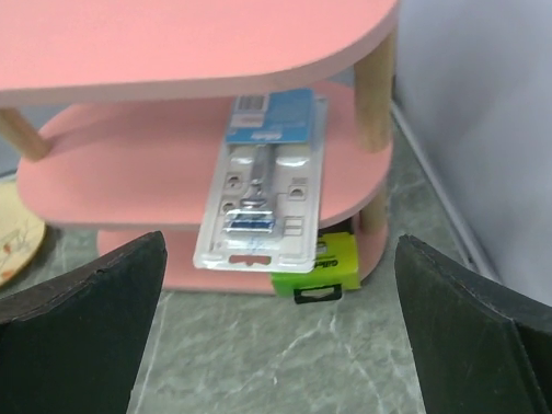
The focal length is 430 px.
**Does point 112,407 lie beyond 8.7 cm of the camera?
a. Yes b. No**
a. Yes

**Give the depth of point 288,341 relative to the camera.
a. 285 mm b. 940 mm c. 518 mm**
c. 518 mm

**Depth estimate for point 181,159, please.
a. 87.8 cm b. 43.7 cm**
b. 43.7 cm

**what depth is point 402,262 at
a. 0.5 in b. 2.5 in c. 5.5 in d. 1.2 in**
c. 5.5 in

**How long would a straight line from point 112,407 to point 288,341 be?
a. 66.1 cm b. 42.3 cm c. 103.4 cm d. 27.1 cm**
b. 42.3 cm

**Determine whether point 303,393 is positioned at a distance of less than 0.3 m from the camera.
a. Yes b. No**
b. No

